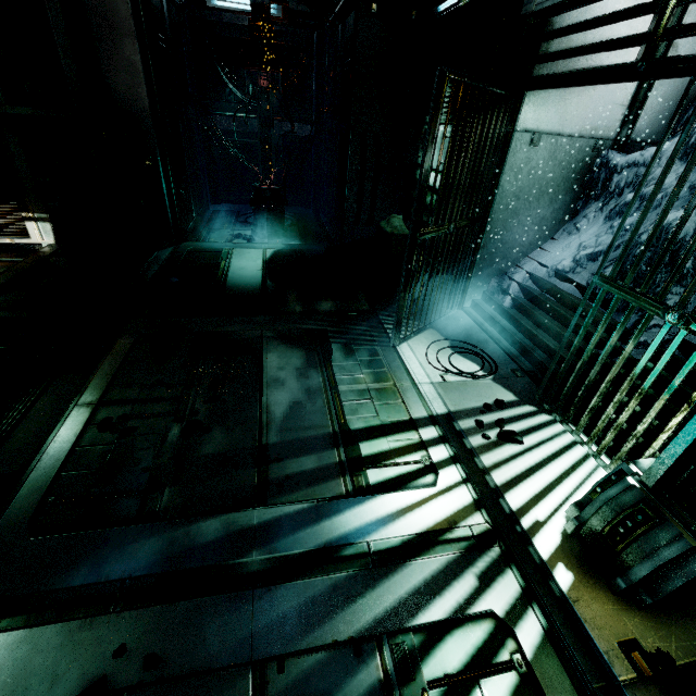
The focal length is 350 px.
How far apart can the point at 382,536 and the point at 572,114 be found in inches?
219

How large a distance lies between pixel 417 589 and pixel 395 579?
0.15 m

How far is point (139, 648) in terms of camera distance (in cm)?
192

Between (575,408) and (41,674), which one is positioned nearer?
(41,674)

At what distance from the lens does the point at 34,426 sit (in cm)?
324

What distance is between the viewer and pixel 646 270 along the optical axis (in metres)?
3.81

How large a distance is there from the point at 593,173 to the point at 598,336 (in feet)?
10.6

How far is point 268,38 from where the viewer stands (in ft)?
23.0

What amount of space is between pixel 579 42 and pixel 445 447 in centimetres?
499

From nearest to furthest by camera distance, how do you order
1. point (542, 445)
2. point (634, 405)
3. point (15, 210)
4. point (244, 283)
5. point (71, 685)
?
point (71, 685), point (634, 405), point (542, 445), point (244, 283), point (15, 210)

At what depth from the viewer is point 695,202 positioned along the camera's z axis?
243cm

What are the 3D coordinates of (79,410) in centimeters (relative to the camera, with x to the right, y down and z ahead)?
(-257, 60, 334)

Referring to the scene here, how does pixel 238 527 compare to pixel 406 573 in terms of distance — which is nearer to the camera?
pixel 406 573

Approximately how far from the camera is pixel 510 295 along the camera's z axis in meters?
5.35

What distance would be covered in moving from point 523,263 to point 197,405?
516 cm

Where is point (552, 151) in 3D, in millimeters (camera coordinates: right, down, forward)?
(2810, -2690, 4770)

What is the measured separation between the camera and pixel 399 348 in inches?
186

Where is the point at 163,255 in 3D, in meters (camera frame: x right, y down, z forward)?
(-3.69, -1.86, 6.96)

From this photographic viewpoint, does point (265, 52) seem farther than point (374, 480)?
Yes

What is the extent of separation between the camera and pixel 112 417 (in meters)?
3.30

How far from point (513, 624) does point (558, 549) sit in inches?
28.0

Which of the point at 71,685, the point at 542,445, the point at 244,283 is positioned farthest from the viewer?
the point at 244,283

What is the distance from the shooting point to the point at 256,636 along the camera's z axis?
200cm
